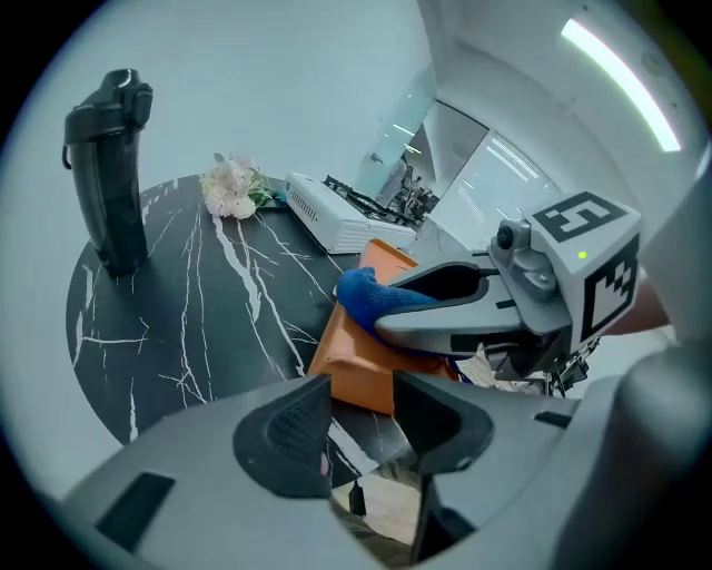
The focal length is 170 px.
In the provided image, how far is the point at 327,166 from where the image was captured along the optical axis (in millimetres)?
1298

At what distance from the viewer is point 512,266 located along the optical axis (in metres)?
0.097

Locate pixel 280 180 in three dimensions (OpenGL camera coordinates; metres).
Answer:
(-0.286, 0.397, -0.525)

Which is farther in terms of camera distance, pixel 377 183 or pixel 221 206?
pixel 377 183

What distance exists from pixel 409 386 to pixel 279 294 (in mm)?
189

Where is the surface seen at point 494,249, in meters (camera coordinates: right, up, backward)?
(0.117, 0.033, -0.119)

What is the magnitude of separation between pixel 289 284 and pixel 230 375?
14.1cm

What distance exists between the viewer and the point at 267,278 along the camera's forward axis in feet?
0.718

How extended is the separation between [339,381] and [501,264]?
0.536ft

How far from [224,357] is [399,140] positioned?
2.754 m

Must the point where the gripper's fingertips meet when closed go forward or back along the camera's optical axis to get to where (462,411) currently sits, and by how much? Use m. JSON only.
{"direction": "back", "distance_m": 0.057}

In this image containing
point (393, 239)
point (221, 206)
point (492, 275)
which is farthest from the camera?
point (393, 239)

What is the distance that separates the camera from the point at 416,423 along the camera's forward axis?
0.265 feet

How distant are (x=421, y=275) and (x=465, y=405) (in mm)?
112

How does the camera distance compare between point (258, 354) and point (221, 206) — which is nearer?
point (258, 354)

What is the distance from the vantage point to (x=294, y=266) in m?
0.262

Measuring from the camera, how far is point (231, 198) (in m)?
0.240

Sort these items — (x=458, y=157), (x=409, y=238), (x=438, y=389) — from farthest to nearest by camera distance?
(x=458, y=157), (x=409, y=238), (x=438, y=389)

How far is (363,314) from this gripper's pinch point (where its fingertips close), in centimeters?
4.1

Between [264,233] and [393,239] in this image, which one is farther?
[393,239]

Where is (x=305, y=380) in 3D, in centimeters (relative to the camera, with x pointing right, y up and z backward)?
(-3.3, -5.7, -9.4)

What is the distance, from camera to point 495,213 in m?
1.890

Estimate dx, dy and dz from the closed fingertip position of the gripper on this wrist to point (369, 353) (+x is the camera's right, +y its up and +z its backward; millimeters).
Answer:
(1, 2, -18)

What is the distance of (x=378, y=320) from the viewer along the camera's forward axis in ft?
0.414

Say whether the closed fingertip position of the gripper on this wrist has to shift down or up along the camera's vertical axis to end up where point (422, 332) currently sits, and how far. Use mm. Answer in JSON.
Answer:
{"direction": "up", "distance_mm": 24}

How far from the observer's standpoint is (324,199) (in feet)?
1.021

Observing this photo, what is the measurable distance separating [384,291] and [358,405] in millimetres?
125
